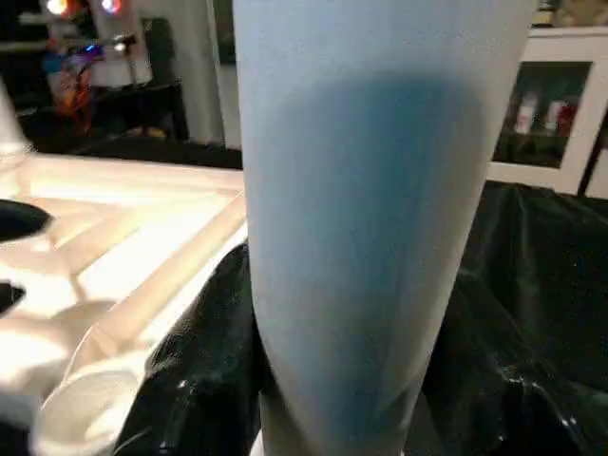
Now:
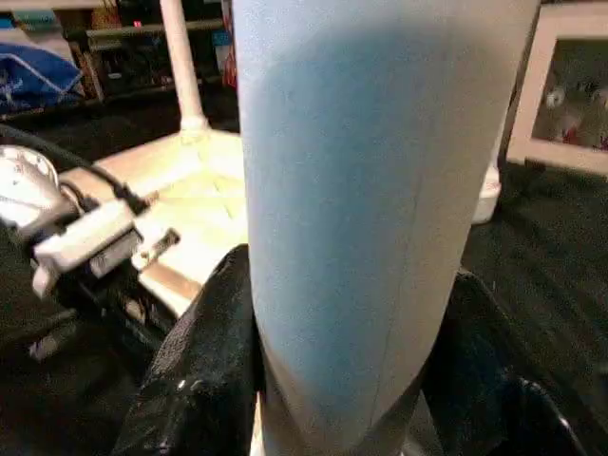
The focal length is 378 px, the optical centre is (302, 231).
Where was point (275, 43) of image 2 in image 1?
moved
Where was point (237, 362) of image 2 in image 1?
on the gripper
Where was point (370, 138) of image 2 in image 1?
moved
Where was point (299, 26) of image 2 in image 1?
moved
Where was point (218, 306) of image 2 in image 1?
on the gripper
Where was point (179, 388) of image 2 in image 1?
on the gripper
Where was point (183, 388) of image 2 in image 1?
on the gripper
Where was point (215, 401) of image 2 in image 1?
on the gripper
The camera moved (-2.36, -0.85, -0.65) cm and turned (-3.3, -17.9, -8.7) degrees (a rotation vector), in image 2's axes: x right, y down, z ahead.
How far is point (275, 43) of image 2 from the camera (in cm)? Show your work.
Same point in image 1: it moved, so can't triangulate
Estimated depth ≈ 4.7 cm
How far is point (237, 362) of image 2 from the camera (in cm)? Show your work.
Same point in image 1: it moves with the camera, so can't triangulate
Estimated depth ≈ 6.2 cm
